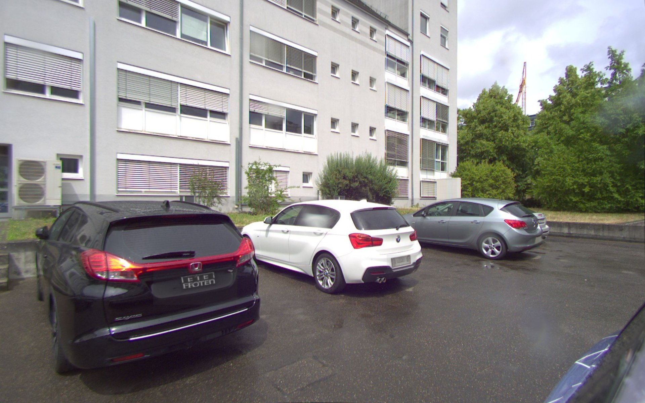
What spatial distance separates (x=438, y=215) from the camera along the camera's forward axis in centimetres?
953

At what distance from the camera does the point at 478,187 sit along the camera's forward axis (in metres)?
21.7

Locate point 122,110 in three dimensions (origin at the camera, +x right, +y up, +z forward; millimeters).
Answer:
(-6991, 2995, 11938)

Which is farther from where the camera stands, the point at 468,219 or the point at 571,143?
the point at 571,143

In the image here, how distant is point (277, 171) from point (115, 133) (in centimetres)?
698

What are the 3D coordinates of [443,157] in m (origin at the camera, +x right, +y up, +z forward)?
(11.16, 3.44, 29.63)

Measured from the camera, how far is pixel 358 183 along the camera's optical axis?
13.3 meters

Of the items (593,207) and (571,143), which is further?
(571,143)

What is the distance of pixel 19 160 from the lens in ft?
31.2

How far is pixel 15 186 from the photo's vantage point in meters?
9.50

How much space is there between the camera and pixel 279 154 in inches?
641

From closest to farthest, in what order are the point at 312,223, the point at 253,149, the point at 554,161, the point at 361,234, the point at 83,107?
the point at 361,234, the point at 312,223, the point at 83,107, the point at 253,149, the point at 554,161

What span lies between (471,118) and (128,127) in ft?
114

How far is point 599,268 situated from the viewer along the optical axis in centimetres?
712

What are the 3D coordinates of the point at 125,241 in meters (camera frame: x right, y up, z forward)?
(-1.56, -0.34, 2.70)

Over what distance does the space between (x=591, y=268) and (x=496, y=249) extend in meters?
1.84

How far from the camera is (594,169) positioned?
1722cm

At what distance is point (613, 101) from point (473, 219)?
1786cm

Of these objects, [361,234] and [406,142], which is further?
[406,142]

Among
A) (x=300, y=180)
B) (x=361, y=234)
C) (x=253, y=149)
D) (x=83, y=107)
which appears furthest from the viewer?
(x=300, y=180)

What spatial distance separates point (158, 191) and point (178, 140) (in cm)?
205

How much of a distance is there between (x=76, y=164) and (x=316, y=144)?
421 inches

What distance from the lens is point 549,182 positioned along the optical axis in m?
19.0
